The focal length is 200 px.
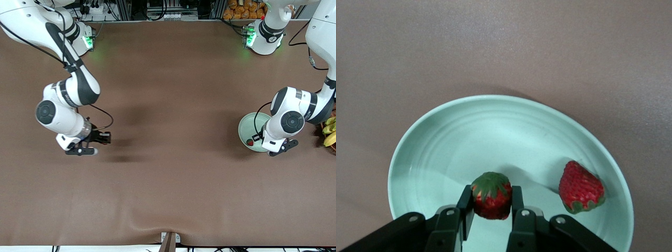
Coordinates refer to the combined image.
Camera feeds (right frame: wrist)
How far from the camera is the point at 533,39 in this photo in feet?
0.484

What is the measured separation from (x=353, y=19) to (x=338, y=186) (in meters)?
0.178

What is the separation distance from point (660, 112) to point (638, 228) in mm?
99

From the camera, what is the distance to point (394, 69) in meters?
0.177

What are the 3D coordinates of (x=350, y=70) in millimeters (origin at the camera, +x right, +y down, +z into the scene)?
(-143, -53, 186)

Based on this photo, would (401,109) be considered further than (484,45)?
Yes

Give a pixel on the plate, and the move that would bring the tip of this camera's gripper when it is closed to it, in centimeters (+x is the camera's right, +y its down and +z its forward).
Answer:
(493, 136), offset (0.0, -5.5, 0.5)

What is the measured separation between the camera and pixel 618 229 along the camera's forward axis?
0.491 feet

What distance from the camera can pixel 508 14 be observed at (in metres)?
0.147

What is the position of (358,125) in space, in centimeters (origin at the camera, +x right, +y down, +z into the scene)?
(-14.7, -0.3, 20.1)

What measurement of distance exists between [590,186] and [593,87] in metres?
0.071

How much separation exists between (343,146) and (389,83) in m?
0.094

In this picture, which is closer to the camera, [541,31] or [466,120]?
[541,31]

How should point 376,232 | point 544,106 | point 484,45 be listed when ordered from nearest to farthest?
point 376,232 → point 544,106 → point 484,45

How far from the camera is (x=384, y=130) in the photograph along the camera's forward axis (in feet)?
0.643

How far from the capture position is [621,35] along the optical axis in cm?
13.6

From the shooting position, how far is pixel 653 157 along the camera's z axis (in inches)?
5.97

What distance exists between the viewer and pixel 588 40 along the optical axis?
0.141 meters
